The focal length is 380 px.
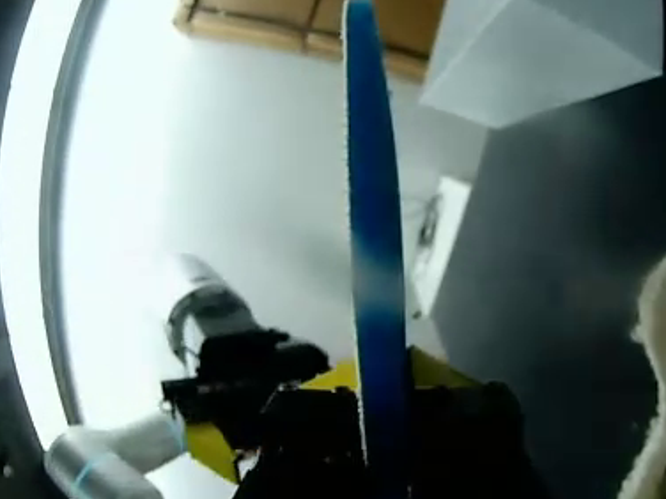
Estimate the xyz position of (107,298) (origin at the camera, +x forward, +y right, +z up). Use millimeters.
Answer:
(1791, -1253, -288)

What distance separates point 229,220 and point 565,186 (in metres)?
1.427

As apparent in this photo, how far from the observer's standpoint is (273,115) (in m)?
1.437

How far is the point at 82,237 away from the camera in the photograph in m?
1.728

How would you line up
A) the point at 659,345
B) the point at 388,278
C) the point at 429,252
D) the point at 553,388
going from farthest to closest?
the point at 429,252
the point at 553,388
the point at 659,345
the point at 388,278

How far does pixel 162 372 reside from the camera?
1.853 metres

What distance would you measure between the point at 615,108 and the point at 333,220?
1.300 m

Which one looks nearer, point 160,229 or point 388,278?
point 388,278

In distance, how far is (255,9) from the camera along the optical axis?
47.13 inches

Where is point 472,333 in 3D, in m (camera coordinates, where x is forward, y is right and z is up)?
(0.480, 0.186, -0.118)

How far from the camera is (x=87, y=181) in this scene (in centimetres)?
163.8

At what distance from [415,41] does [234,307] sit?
1.174 metres

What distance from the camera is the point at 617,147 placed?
0.791 ft

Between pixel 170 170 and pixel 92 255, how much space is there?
72.4 cm

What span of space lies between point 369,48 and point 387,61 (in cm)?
127.4

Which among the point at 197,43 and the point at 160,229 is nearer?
the point at 197,43

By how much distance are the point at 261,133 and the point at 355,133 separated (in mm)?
1487

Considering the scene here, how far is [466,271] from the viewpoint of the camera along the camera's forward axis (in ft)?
1.834

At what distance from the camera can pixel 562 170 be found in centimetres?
33.0

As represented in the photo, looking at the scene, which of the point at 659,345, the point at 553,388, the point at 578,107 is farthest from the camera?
the point at 578,107

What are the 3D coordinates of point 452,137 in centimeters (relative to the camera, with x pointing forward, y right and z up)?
(137.1, 46.4, 44.1)

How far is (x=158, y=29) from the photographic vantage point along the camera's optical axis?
4.577 feet

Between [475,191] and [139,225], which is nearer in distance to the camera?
[475,191]
